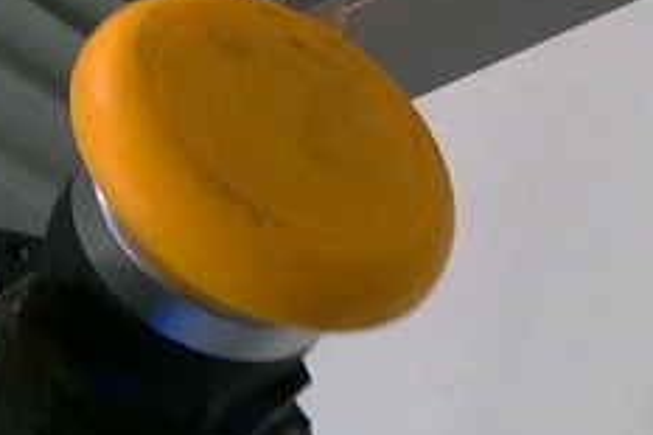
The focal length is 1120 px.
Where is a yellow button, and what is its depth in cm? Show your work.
Position in the image: (256, 152)
Edges: (114, 14), (408, 307)
Size in pixels = sqrt((408 - 114)^2 + (307 - 14)^2) = 415 px
Actual size: about 3.5 cm
Depth = focal length * actual size / size in pixels = 1120 * 3.5 / 415 = 9.4 cm
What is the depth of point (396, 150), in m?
0.10
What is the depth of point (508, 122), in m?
0.62
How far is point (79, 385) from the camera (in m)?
0.11
